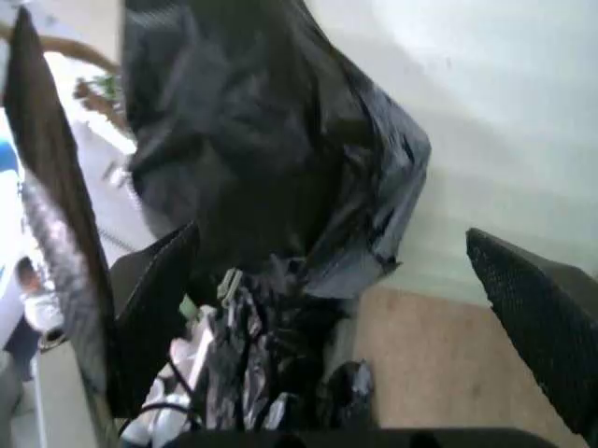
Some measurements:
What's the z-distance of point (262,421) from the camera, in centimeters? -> 82.4
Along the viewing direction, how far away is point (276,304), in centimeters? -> 93.6
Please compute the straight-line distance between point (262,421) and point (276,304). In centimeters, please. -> 24.7
